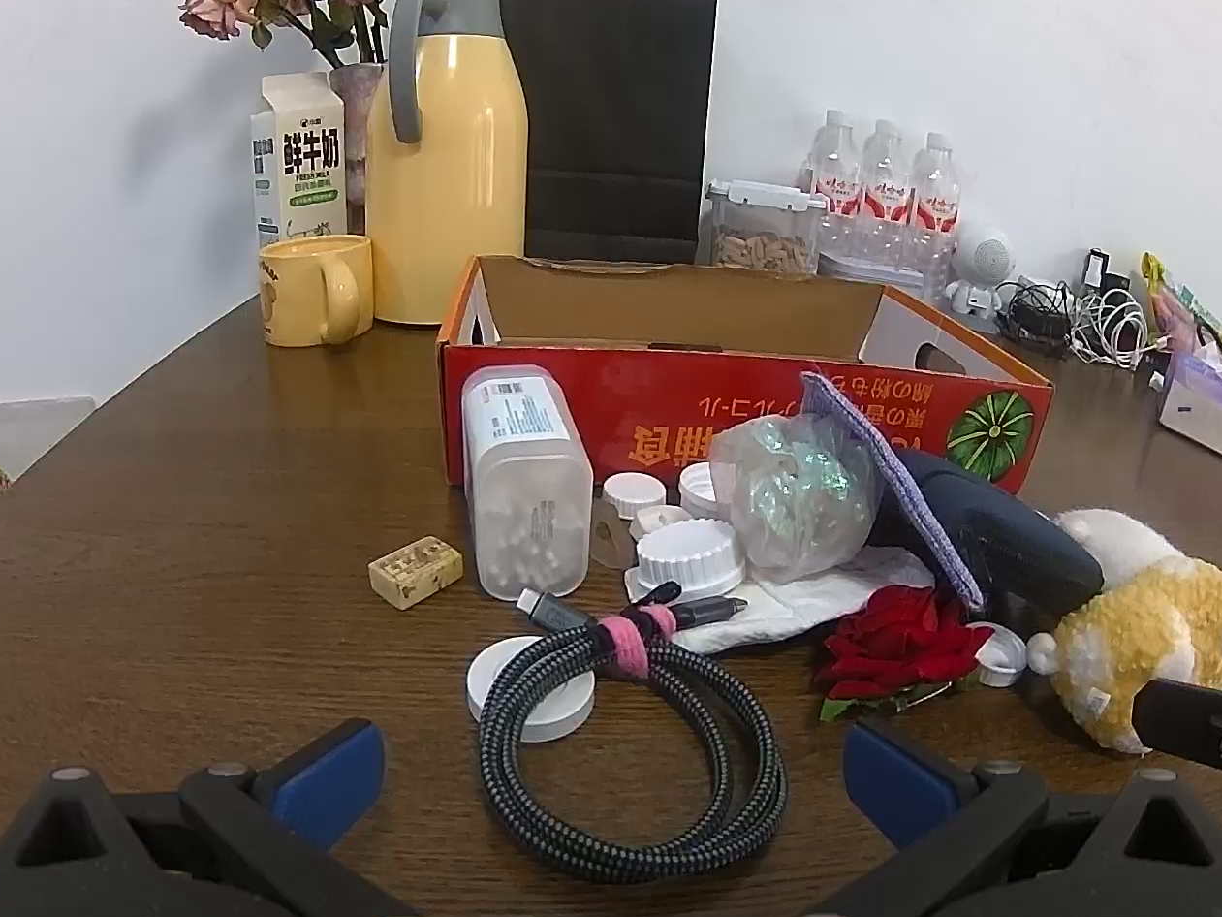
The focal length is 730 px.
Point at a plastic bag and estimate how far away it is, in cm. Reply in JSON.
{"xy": [795, 483], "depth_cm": 24.1}
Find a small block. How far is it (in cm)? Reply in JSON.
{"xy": [418, 570], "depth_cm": 26.8}
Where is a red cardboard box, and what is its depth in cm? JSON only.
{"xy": [660, 361], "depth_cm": 31.6}
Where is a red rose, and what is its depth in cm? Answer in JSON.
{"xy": [902, 641], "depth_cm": 21.7}
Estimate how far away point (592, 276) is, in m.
0.51
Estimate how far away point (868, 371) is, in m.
0.33
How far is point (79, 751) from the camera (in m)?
0.19
